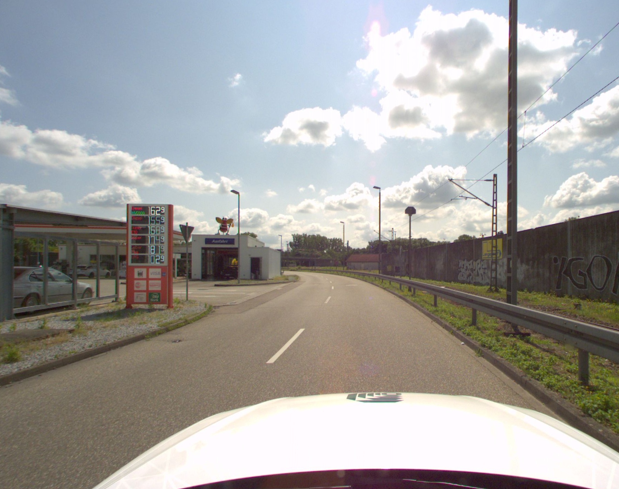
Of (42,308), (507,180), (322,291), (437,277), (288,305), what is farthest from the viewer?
(437,277)

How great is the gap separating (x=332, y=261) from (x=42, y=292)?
61074mm

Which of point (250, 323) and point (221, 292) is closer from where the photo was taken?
point (250, 323)

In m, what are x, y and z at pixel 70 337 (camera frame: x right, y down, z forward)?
(-4.68, 1.89, 7.61)

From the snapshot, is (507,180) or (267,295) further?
(267,295)

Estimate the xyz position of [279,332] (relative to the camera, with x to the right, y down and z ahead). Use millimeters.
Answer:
(-654, 2078, 8082)

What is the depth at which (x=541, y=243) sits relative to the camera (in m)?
18.0

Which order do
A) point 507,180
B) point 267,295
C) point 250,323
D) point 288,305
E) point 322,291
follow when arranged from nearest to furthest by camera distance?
point 507,180, point 250,323, point 288,305, point 267,295, point 322,291

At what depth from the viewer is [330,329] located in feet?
26.6

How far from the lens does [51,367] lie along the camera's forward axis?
615 centimetres

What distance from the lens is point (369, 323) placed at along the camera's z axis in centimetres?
863

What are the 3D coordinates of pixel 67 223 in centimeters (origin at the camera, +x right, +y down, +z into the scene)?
(-754, -60, 1242)

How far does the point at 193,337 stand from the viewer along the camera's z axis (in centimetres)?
811

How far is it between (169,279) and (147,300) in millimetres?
978

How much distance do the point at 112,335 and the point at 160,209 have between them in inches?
222

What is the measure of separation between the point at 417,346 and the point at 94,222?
12.7 meters

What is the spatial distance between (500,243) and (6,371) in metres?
25.7

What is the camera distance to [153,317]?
10691mm

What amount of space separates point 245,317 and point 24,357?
5436mm

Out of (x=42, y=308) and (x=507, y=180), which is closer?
(x=507, y=180)

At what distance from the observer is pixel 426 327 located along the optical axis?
7.60 m

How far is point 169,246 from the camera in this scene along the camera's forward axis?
41.4ft

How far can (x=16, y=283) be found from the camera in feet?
34.5
